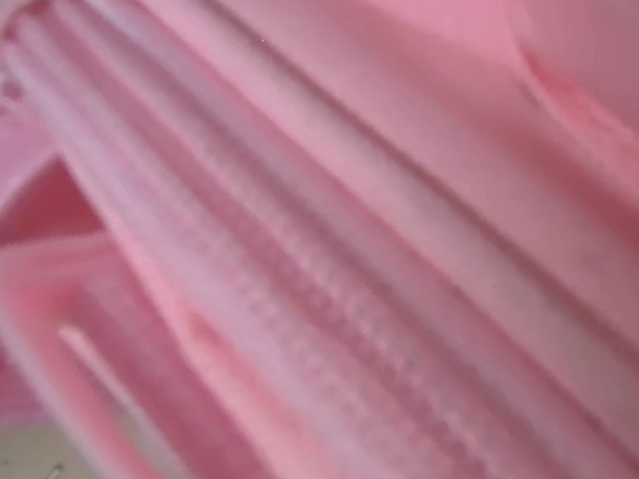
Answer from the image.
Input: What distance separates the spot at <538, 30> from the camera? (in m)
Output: 0.073 m
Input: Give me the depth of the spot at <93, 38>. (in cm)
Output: 8.1 cm
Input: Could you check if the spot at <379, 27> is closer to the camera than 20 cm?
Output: Yes
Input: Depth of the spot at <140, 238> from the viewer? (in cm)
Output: 7.3 cm
